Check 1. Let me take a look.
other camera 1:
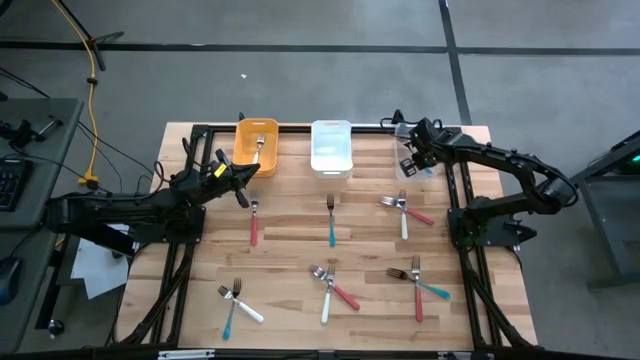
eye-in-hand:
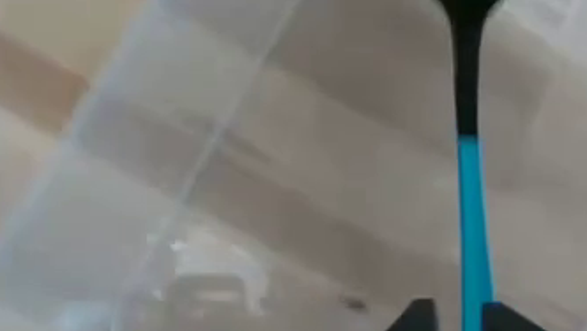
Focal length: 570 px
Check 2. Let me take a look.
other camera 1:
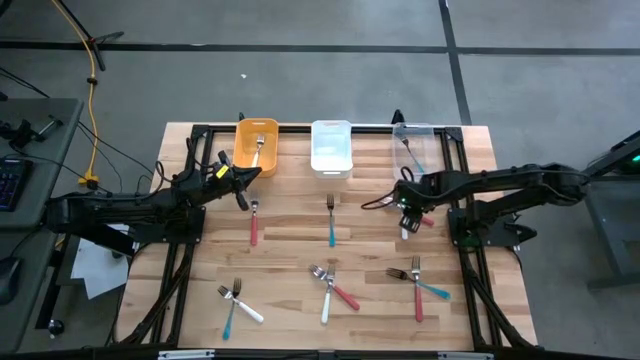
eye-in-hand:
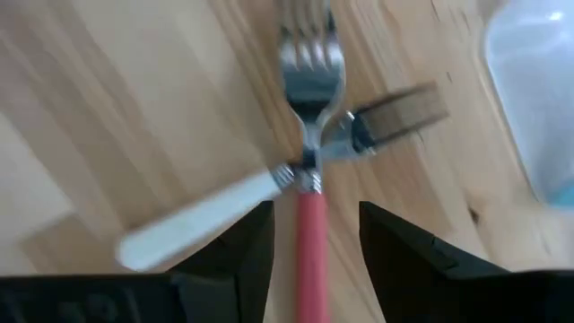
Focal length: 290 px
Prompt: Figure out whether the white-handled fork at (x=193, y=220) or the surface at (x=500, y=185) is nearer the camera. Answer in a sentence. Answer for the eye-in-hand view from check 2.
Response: I'd say the white-handled fork at (x=193, y=220).

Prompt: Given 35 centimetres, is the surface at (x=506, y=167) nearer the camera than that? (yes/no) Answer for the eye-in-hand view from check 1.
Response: yes

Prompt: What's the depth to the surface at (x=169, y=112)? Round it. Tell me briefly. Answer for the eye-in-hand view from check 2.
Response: Around 14 centimetres.

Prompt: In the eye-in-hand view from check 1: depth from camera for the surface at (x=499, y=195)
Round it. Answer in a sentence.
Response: The camera is 16 centimetres from the surface at (x=499, y=195).

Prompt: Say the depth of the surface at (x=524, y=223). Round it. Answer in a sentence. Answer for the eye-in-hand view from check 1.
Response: The camera is 16 centimetres from the surface at (x=524, y=223).

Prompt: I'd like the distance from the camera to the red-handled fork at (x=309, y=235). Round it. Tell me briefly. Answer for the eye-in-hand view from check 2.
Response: Roughly 15 centimetres from the viewpoint.

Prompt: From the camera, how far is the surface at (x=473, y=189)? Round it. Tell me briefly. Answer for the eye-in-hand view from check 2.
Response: Roughly 16 centimetres from the viewpoint.

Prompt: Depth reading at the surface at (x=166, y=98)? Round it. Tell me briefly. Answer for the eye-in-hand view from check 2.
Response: Maybe 14 centimetres.

